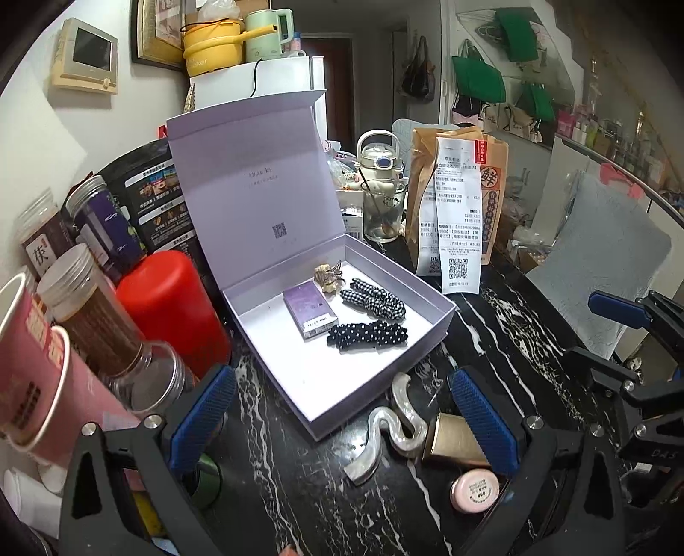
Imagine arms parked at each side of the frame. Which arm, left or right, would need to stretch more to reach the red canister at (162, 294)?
right
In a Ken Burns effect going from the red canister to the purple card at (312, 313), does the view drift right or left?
right
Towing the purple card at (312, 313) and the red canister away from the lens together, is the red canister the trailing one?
yes
